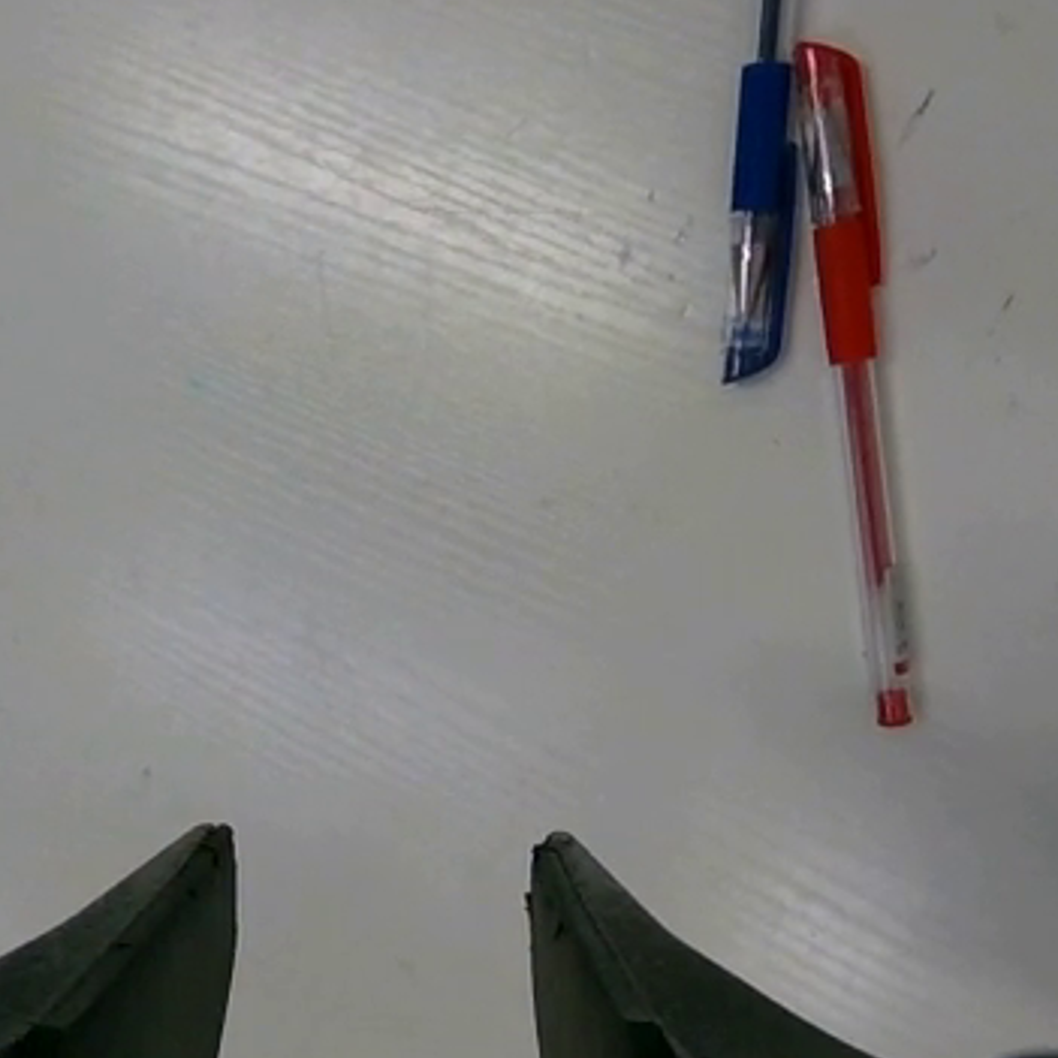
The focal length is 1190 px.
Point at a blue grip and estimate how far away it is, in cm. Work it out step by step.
Position in the image: (764, 79)
Edge pixels: (759, 208), (769, 64)
Apparent size = √((769 − 759)² + (208 − 64)²) = 144 px
True size ≈ 2.9 cm
Depth = focal length × true size / apparent size = 1190 × 2.9 / 144 = 24.0 cm
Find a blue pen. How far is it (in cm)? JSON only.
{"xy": [764, 152], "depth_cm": 24.9}
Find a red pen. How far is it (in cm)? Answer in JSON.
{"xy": [836, 140], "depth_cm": 24.4}
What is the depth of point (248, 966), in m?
0.37
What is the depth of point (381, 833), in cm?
33.9
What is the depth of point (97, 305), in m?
0.32
